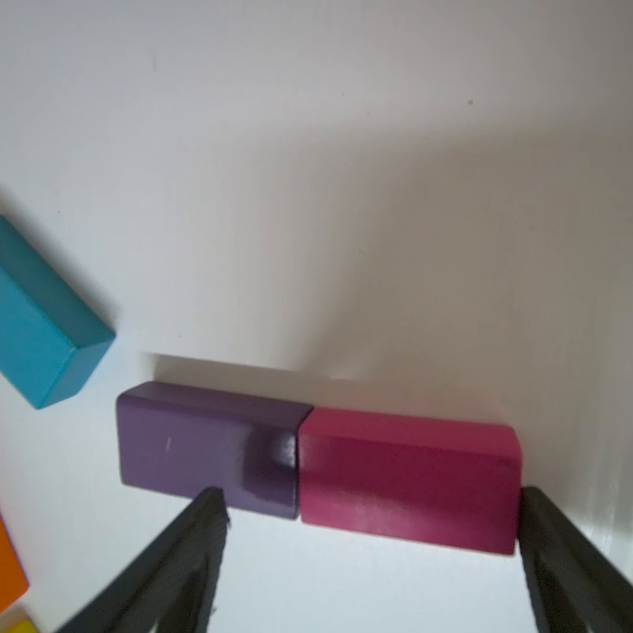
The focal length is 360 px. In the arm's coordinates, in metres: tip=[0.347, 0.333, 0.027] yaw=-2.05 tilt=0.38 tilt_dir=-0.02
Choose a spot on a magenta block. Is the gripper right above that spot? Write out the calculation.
Magenta block: pixel (394, 476)
Going straight down, the gripper lands at: (365, 511)
Gap right in the image: about 0.008 m
Gap up in the image: about 0.010 m
Image right, in the arm's axes = (cos(yaw), sin(yaw)) = (cos(-2.05), sin(-2.05)) = (-0.461, -0.887)
Image up, in the arm's axes = (-sin(yaw), cos(yaw)) = (0.887, -0.461)
Move = gap right * image right + gap up * image up = 0.008 * (-0.461, -0.887) + 0.010 * (0.887, -0.461) = (0.005, -0.012) m
Goal = tip + move = (0.347, 0.333) + (0.005, -0.012) = (0.352, 0.321) m
Distance to move = sqrt(0.005^2 + (-0.012)^2) = 0.013 m
Lined up (within 0.02 m)? 0.013 < 0.02, so yes
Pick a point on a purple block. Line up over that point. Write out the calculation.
Purple block: pixel (198, 438)
Going straight down, the gripper lands at: (365, 511)
Gap right in the image: about -0.050 m
Gap up in the image: about 0.014 m
Image right, in the arm's axes = (cos(yaw), sin(yaw)) = (cos(-2.05), sin(-2.05)) = (-0.461, -0.887)
Image up, in the arm's axes = (-sin(yaw), cos(yaw)) = (0.887, -0.461)
Move = gap right * image right + gap up * image up = -0.050 * (-0.461, -0.887) + 0.014 * (0.887, -0.461) = (0.035, 0.038) m
Goal = tip + move = (0.347, 0.333) + (0.035, 0.038) = (0.382, 0.371) m
Distance to move = sqrt(0.035^2 + 0.038^2) = 0.052 m
Already lined up (within 0.02 m)? 0.052 >= 0.02, so no
